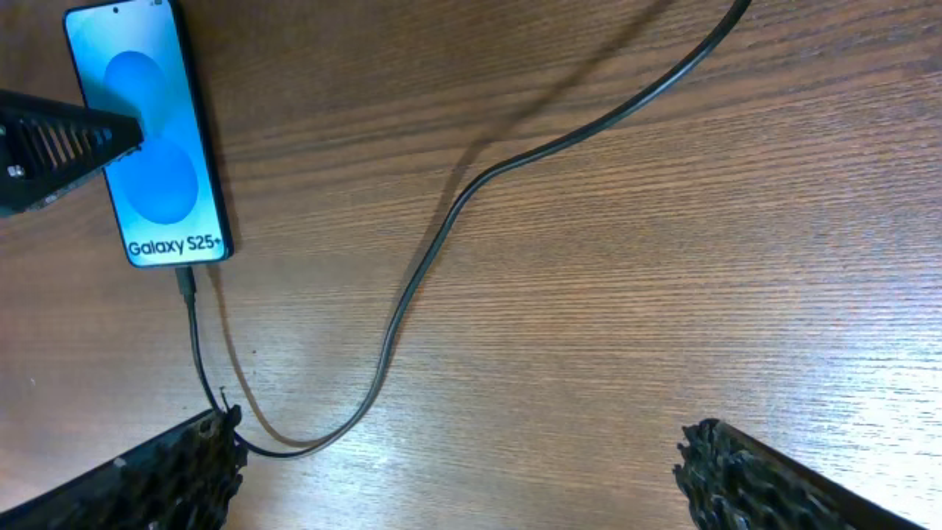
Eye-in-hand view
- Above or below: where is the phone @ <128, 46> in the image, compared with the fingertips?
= above
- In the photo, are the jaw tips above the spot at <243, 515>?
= yes
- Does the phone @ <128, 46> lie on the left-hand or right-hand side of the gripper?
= left
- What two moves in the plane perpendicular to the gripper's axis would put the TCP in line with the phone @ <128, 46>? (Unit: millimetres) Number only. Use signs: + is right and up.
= [-205, 72]
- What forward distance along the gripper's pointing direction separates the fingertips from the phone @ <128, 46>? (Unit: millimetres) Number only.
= 240
